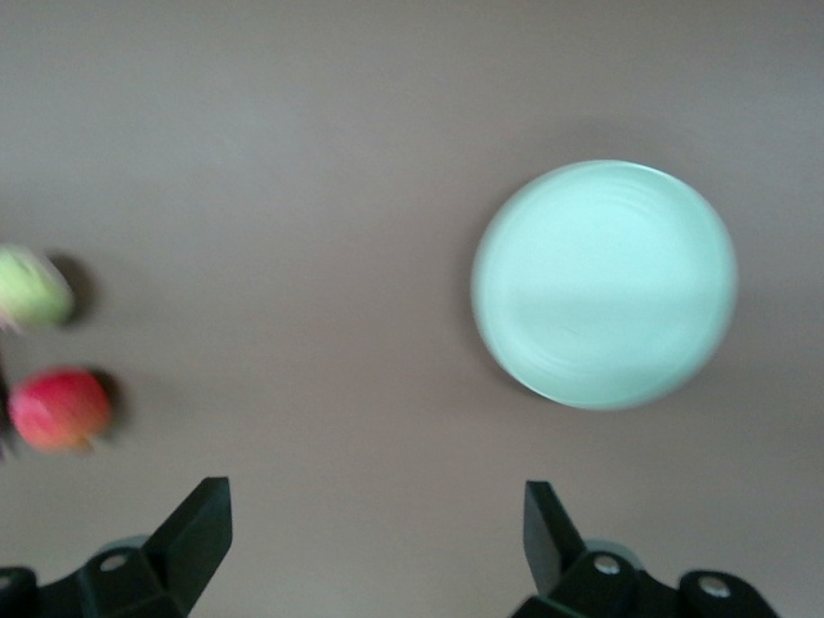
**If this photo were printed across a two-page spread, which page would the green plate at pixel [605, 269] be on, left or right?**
right

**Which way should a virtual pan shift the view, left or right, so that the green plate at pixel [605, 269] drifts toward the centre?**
right

